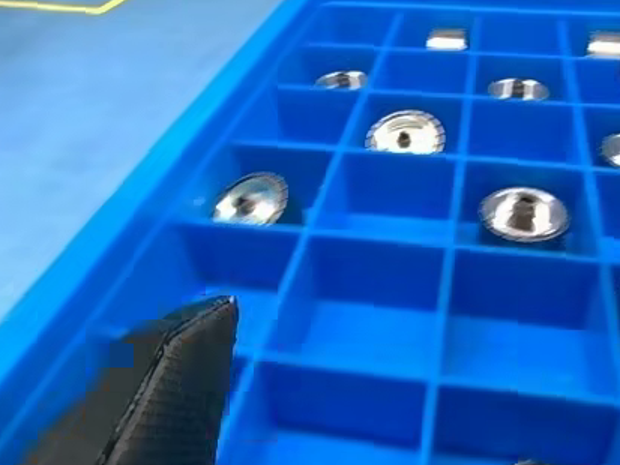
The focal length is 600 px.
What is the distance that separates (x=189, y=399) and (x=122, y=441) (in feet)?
0.06

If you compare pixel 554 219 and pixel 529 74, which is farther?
pixel 529 74

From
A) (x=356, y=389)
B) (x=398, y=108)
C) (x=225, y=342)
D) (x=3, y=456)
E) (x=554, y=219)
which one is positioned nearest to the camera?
(x=225, y=342)

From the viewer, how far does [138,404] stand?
0.232 ft

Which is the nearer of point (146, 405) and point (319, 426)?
point (146, 405)

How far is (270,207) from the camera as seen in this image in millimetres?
248

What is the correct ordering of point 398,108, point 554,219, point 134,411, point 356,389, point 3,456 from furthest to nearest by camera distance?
point 398,108, point 554,219, point 356,389, point 3,456, point 134,411

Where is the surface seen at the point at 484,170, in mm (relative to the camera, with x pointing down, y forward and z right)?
(-27, 246, 74)

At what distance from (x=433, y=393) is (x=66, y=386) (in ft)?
0.33

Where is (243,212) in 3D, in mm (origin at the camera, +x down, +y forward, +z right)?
(-8, 248, -26)

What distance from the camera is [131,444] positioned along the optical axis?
0.07 metres

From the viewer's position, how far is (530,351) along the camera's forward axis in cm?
21.2

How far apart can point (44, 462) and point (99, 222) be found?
14.7cm

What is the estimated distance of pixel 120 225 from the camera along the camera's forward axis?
19.9cm

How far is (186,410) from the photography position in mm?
81

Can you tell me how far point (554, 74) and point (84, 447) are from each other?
0.30 meters

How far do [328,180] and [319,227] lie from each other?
22 mm

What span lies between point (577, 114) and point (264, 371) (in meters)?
0.19

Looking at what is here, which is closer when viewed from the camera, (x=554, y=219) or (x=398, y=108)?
(x=554, y=219)

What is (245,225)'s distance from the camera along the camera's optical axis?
228mm

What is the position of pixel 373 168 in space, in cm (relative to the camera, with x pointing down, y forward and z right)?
(-2.8, 26.1, 2.8)

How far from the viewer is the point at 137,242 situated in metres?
0.21

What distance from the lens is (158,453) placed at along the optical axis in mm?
73
